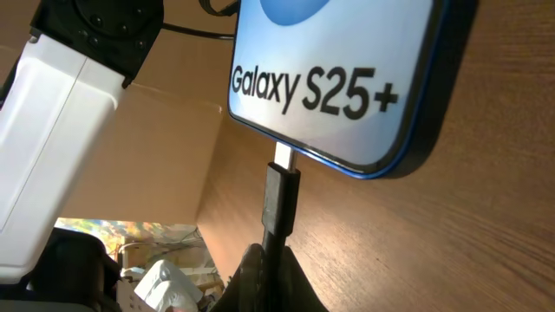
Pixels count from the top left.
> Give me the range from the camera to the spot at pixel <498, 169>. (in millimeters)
Approx. 256 millimeters
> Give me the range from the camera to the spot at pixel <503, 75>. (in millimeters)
Approx. 264 millimeters
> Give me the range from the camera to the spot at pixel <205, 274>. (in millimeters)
Approx. 2792 millimeters
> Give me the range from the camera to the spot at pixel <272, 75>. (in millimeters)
Approx. 73 millimeters
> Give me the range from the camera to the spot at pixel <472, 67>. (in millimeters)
Approx. 289 millimeters
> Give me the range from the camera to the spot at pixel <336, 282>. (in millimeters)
Approx. 393 millimeters
